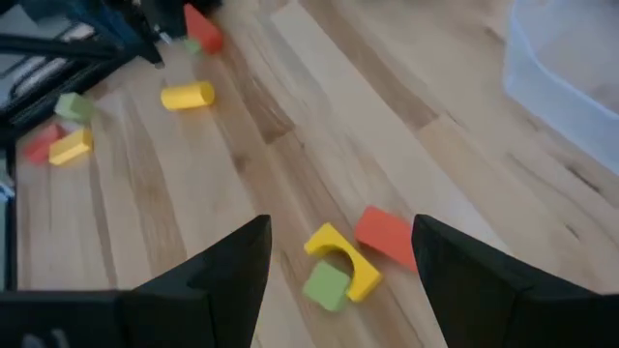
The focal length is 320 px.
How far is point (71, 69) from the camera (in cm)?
51.1
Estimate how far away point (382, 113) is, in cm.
32.5
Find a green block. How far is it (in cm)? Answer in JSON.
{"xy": [325, 284], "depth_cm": 24.9}
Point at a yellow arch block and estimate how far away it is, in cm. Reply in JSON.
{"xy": [360, 270], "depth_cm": 24.6}
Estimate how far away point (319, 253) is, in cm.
27.1
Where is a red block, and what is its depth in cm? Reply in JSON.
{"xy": [388, 235], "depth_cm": 25.0}
